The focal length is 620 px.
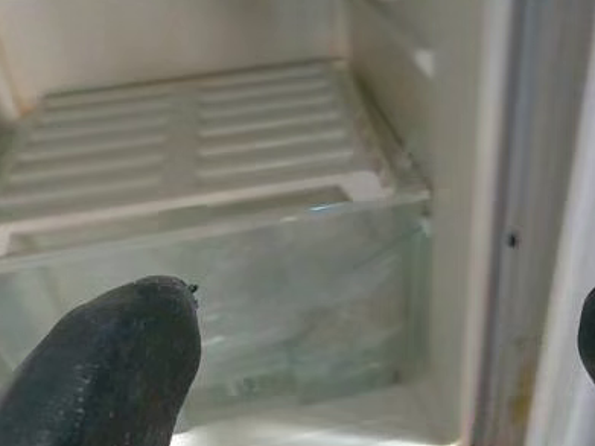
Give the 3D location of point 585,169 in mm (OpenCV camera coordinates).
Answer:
(125, -24, 265)

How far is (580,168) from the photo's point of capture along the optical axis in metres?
0.27

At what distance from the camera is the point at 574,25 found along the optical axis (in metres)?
0.29

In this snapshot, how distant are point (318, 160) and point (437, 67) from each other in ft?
0.40

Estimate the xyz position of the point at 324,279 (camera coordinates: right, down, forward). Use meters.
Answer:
(0.023, 0.048, 0.528)

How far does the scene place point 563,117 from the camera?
1.020 feet

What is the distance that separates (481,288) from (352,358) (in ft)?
0.68

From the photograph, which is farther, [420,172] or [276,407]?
[276,407]

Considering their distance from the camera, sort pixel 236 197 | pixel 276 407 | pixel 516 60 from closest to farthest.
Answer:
pixel 516 60 < pixel 236 197 < pixel 276 407

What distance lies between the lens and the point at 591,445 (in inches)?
12.55

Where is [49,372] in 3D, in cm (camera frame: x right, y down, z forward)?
(-2.6, 1.6, 6.7)

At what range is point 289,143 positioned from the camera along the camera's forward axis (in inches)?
20.71

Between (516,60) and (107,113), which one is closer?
(516,60)

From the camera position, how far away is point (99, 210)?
0.47 m

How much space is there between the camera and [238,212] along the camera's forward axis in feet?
1.57

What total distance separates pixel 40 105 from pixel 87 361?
24.85 inches

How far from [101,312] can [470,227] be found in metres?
0.35

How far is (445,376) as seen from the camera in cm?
52.9

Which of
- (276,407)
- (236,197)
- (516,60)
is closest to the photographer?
(516,60)

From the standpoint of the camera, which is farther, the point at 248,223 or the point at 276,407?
the point at 276,407

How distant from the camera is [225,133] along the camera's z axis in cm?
55.3

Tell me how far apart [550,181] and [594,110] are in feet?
0.29

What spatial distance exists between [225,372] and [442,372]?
197mm
